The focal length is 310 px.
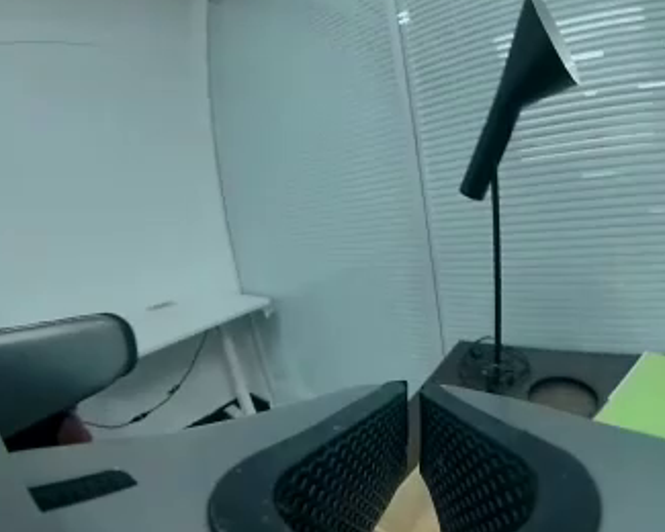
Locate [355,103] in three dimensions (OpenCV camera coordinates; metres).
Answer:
(0.052, -0.490, 0.859)

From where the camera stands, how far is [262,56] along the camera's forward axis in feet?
3.534

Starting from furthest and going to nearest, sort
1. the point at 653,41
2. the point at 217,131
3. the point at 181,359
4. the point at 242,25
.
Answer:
the point at 181,359, the point at 217,131, the point at 242,25, the point at 653,41

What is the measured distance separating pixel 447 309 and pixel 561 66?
70.4 centimetres

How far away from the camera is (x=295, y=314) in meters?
1.335

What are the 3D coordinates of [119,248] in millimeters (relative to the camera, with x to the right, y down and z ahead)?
(-953, -59, 1311)

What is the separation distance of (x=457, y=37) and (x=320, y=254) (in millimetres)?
821

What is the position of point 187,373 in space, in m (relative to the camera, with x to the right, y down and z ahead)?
(-0.786, 0.573, 1.629)

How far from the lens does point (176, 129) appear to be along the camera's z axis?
4.632 ft

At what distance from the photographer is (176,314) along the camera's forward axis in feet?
4.372

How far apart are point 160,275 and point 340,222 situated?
3.064 feet

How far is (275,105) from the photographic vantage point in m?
1.090

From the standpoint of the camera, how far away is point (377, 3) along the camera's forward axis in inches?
27.95

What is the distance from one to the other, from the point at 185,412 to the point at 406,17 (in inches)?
79.94

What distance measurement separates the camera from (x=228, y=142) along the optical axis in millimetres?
1353

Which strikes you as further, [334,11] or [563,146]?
[334,11]

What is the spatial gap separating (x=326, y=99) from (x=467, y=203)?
0.575 metres

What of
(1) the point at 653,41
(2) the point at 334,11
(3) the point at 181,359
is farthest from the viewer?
(3) the point at 181,359

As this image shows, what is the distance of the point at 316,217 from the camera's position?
1.094m

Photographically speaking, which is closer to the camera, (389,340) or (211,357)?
(389,340)

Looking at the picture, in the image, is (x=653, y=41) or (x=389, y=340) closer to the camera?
(x=653, y=41)

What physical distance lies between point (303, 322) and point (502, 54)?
117.3 centimetres

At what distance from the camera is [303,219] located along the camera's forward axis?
1.140 metres
